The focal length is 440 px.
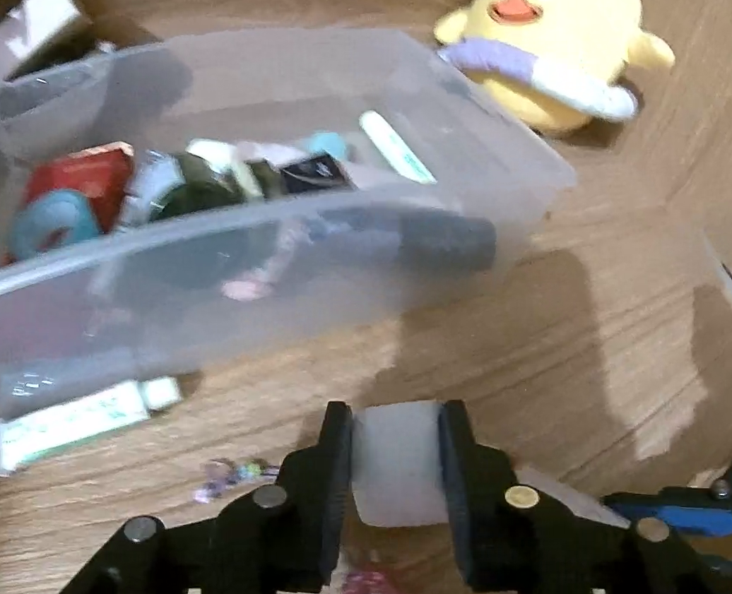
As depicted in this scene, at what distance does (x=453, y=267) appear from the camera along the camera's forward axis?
17.7 centimetres

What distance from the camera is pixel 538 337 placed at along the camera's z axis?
0.640ft

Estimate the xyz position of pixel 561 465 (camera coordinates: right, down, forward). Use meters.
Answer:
(0.078, 0.068, 0.154)

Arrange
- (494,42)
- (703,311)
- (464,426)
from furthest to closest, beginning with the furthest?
1. (494,42)
2. (703,311)
3. (464,426)

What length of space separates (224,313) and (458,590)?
0.12 m

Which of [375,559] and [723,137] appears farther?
[723,137]

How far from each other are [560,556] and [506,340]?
0.14 metres

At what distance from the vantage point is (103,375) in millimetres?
135

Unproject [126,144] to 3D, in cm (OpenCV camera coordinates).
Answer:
(-13.2, -8.3, 20.2)

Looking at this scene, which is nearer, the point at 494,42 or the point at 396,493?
the point at 396,493

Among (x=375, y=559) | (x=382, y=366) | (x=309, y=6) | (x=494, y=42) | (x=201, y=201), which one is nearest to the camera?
(x=375, y=559)

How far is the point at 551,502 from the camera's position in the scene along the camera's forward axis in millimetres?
72

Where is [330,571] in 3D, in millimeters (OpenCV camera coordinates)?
(-7, 50, 68)

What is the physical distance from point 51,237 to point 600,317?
0.27 metres

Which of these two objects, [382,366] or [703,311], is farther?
[703,311]

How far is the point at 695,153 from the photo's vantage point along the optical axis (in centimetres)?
27.4

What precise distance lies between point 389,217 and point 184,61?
0.16 metres

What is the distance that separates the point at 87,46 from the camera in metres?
0.21

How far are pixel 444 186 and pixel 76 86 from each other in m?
0.20

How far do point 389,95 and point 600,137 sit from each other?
236mm

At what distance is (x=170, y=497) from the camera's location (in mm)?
127

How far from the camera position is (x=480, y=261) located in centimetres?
18.3

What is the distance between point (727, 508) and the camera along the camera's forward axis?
0.325 feet
